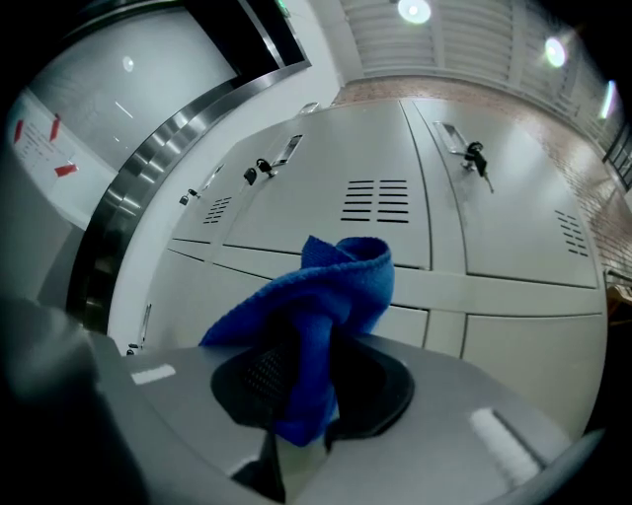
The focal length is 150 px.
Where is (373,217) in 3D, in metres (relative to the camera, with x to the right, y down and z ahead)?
(0.055, -0.034, 0.138)

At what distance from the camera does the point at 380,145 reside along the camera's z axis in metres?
0.181

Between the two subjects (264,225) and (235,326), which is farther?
(264,225)

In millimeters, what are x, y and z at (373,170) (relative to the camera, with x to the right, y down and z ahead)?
(70, -101, 164)

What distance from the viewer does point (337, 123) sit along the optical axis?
10.02 inches

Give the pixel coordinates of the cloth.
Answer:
(319, 295)

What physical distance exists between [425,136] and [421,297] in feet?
0.773

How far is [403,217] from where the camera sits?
5.02 inches

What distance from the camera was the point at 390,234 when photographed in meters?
0.125

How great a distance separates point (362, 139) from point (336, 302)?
0.248m

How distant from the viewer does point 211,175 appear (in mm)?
404

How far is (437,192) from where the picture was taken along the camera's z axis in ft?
0.406

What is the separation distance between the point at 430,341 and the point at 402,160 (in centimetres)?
19.7

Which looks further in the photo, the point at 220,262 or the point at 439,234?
the point at 220,262

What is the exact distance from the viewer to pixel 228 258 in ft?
0.614

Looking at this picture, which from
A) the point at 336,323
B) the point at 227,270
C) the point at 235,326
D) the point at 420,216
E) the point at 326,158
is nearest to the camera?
the point at 235,326

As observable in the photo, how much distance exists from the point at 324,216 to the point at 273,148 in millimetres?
267

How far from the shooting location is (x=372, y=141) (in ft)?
0.626
